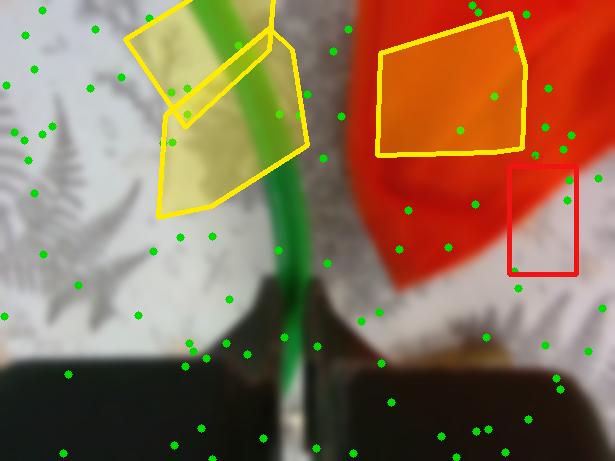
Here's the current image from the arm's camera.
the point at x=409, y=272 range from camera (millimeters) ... 148
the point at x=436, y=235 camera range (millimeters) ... 152
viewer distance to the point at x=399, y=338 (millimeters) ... 182
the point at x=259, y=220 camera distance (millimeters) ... 169
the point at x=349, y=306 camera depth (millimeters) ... 178
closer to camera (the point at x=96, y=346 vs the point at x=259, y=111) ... point at x=259, y=111
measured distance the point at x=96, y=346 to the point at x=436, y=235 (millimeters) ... 151
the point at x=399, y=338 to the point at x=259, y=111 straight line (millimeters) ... 114
